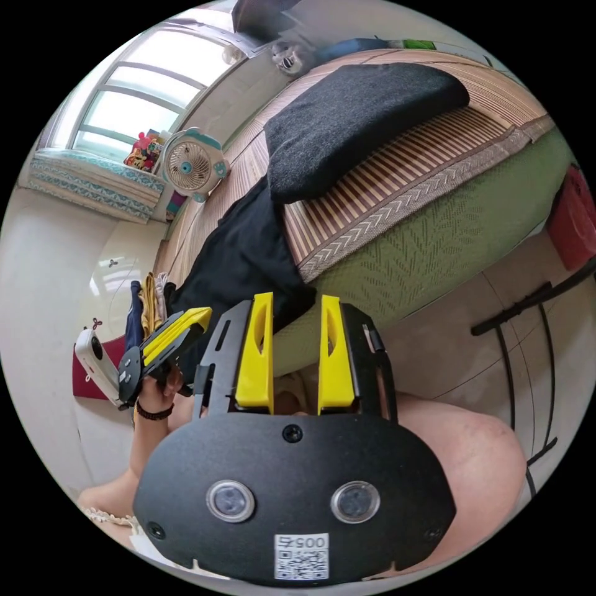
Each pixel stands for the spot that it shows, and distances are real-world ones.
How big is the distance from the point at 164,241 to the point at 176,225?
22.7cm

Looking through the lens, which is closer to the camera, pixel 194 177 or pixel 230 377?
pixel 230 377

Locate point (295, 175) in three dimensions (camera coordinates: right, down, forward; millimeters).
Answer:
(-6, -165, 194)

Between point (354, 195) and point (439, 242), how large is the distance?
11.3cm

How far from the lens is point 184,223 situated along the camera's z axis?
1015 mm

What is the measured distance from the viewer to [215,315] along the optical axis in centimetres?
35.8

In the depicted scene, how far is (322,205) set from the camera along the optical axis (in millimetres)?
215

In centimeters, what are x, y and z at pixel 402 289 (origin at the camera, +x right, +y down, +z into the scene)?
(12.1, -1.4, 18.5)

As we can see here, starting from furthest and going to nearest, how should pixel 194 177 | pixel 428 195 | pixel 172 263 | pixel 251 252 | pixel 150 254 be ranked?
pixel 150 254
pixel 172 263
pixel 194 177
pixel 251 252
pixel 428 195

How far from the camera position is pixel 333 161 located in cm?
16.6

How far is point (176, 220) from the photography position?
1407 mm

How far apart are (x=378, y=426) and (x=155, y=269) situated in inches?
72.08

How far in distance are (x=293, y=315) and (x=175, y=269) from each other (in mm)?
942

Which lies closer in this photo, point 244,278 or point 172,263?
point 244,278

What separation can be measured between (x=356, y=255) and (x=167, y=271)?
4.378 ft

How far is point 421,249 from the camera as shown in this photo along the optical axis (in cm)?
15.4

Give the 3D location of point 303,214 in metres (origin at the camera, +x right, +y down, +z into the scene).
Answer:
(0.005, -0.126, 0.234)

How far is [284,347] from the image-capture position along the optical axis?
0.279 metres

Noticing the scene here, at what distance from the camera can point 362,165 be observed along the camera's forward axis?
0.182m

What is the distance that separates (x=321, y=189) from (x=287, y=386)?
31.27 inches

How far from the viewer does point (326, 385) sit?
0.066 meters

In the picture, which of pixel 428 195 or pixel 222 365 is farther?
pixel 428 195

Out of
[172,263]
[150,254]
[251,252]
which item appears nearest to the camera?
[251,252]
